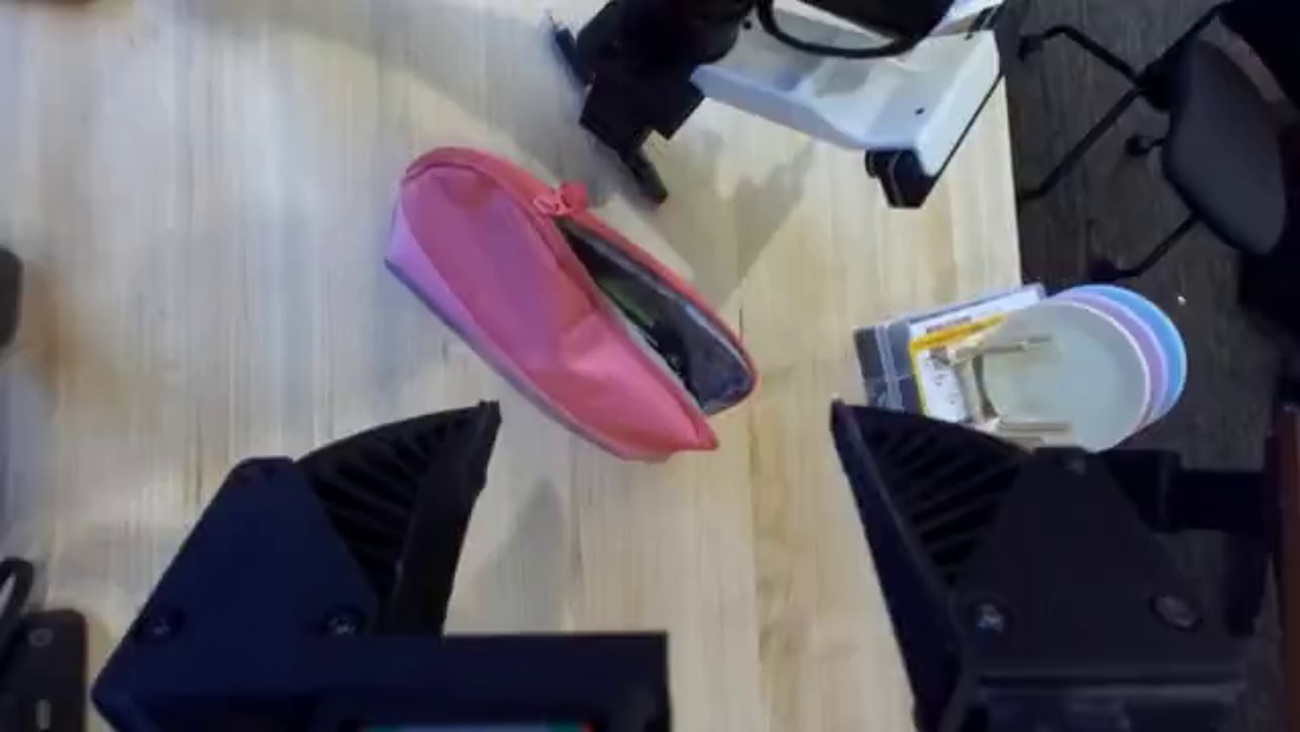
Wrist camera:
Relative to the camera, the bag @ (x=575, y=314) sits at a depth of 40.1 centimetres.
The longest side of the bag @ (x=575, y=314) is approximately 22.8 centimetres.
